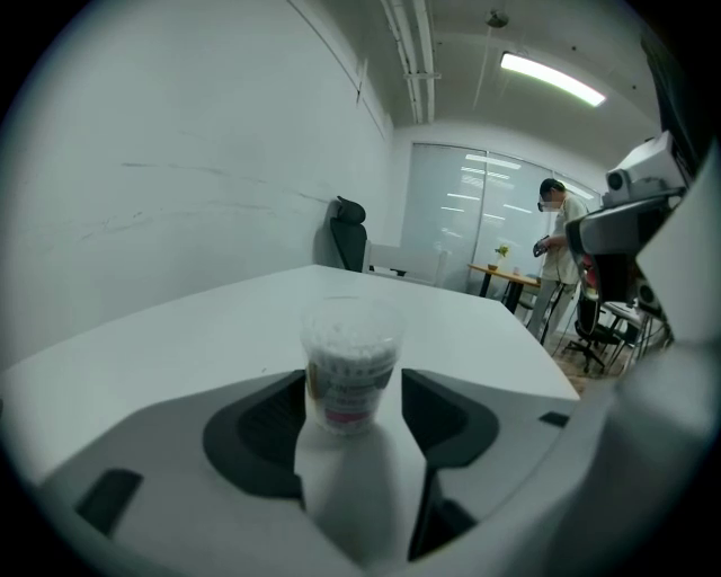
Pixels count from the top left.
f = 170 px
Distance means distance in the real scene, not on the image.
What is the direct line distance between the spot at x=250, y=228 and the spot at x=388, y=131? Roughly 243.1 cm.
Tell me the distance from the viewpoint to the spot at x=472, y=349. Roughly 19.7 cm.
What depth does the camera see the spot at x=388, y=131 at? Roughly 182.4 cm.
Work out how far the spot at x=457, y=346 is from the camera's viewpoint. Roughly 20.4 cm.
